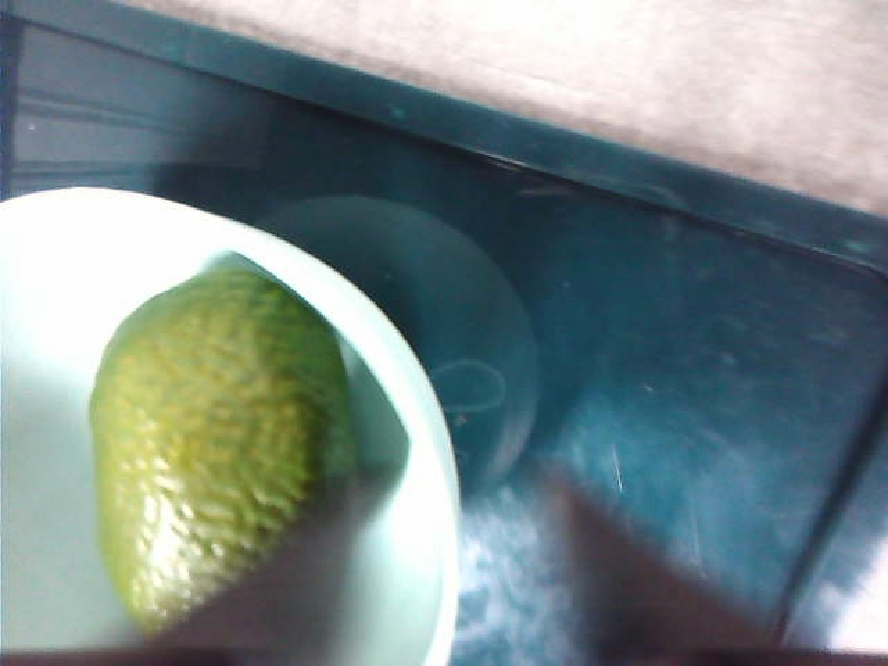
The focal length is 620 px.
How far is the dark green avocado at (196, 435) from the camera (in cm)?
11.6
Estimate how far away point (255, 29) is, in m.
0.14
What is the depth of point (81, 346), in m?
0.13
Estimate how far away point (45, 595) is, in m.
0.14
